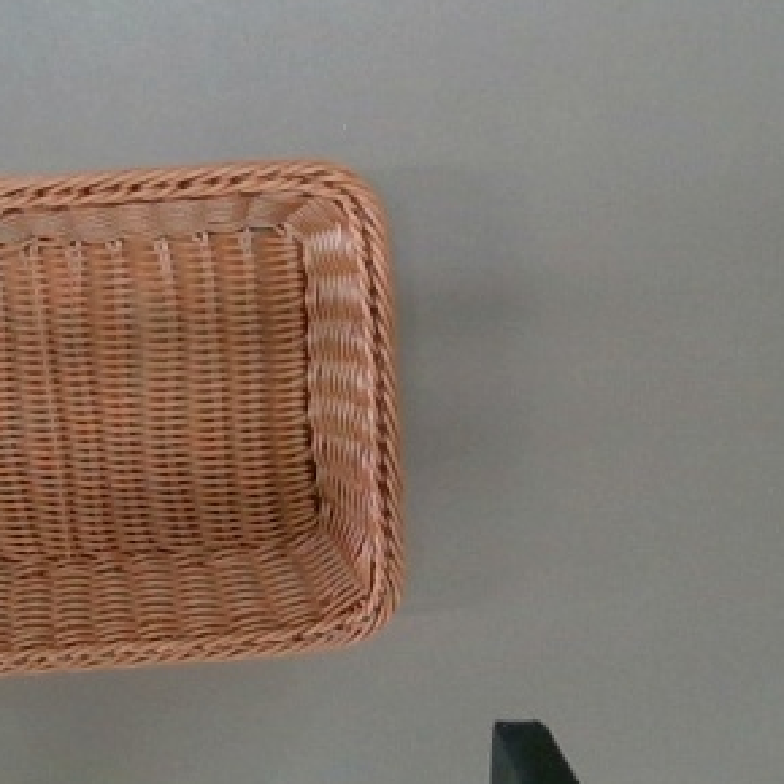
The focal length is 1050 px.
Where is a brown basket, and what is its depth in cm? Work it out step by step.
Position in the image: (71, 420)
Edge pixels: (2, 179), (37, 670)
Span in the image = sqrt((37 - 2)^2 + (670 - 179)^2) = 492 px
True span ≈ 24.2 cm
Depth = focal length * true span / span in the image = 1050 * 24.2 / 492 = 51.6 cm
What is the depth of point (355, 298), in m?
0.500
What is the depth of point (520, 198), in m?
0.538
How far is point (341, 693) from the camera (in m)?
0.601
